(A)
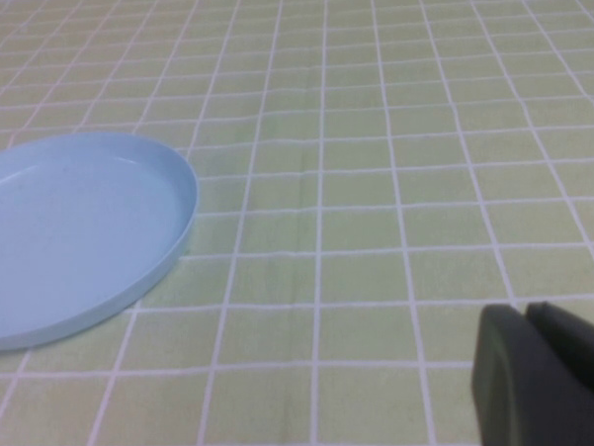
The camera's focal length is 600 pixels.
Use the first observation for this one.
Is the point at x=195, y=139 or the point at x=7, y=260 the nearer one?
Going with the point at x=7, y=260.
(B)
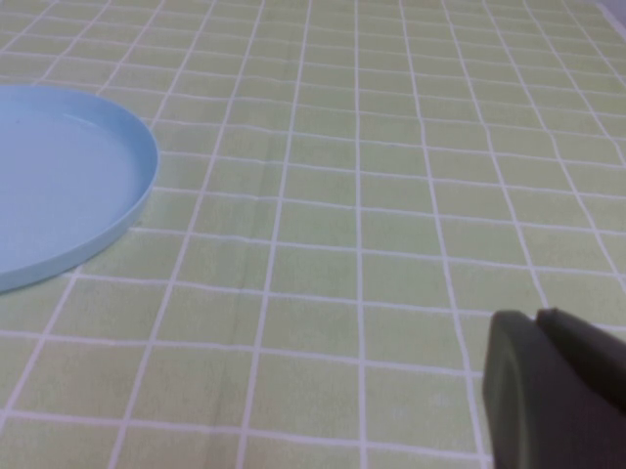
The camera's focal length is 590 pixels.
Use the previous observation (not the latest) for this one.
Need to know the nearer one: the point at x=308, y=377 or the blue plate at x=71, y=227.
The point at x=308, y=377, by the look of it.
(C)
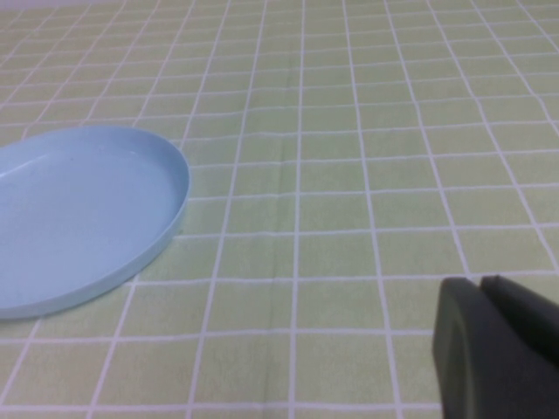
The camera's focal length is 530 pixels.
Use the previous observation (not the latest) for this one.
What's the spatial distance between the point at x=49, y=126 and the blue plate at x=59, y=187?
I'd say 3.1 inches.
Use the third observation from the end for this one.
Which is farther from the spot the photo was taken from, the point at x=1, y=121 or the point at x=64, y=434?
The more distant is the point at x=1, y=121.
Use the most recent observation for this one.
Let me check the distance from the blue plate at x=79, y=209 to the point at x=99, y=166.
Roughly 2.3 inches in a straight line.
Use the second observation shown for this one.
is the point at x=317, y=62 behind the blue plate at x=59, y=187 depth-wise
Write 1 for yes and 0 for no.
1
